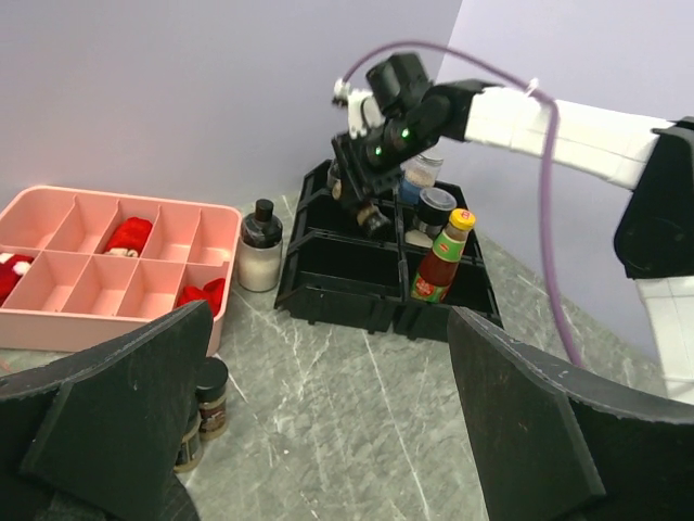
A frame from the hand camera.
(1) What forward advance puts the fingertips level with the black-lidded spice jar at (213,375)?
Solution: Estimated 0.097 m.
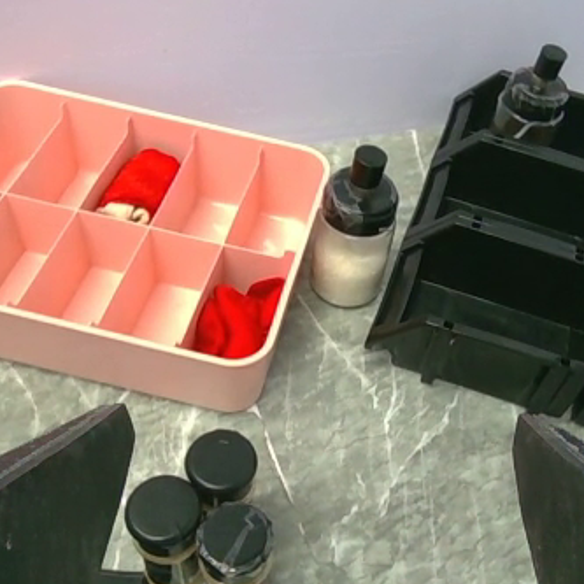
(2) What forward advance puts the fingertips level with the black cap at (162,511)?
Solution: Estimated 0.082 m.
